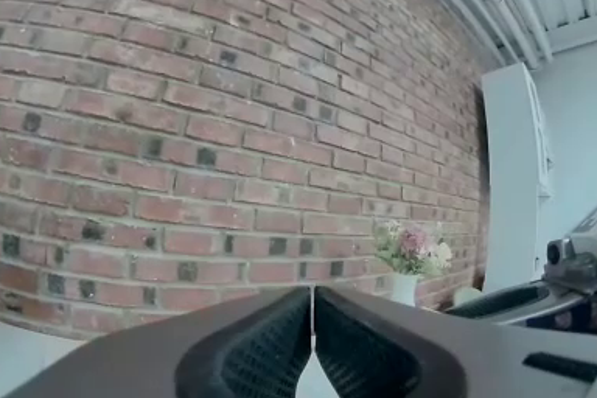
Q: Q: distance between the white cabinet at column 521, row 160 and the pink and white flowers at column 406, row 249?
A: The white cabinet at column 521, row 160 and the pink and white flowers at column 406, row 249 sit about 109.3 cm from each other.
